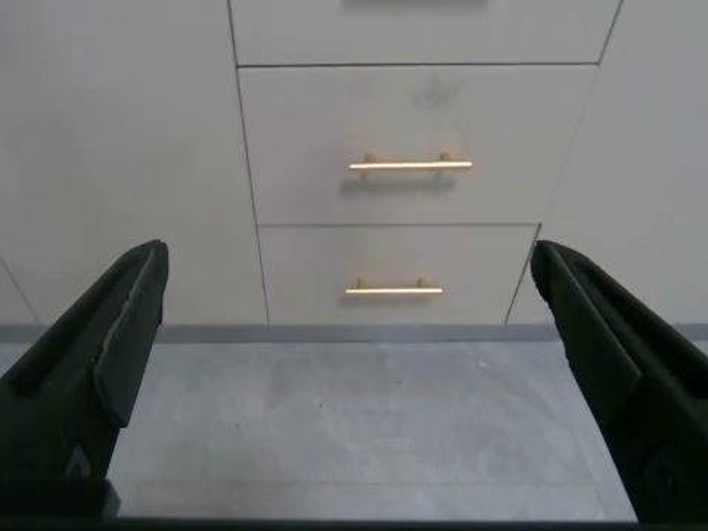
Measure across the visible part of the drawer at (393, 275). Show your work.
Actual span ≈ 41.9 cm
Endpoints: (266, 276), (520, 275)
Span in pixels = sqrt((520 - 266)^2 + (276 - 275)^2) = 254 px
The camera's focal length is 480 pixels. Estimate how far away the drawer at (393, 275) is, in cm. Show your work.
Depth = focal length * actual span / span in pixels = 480 * 41.9 / 254 = 79.2 cm
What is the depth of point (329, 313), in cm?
86.1
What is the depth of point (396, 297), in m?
0.84
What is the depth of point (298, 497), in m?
0.68
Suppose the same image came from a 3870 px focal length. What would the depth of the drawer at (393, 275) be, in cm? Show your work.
Depth = focal length * actual span / span in pixels = 3870 * 41.9 / 254 = 638.4 cm
